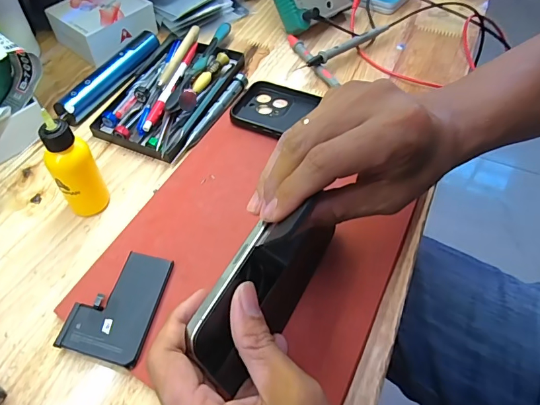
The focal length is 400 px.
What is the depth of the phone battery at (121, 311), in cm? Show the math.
Edges: (136, 252), (95, 359)
Actual size ≈ 8.1 cm
Size in pixels = √((136 − 95)² + (359 − 252)²) = 115 px
Distance from the camera = focal length × actual size / size in pixels = 400 × 8.1 / 115 = 28.2 cm
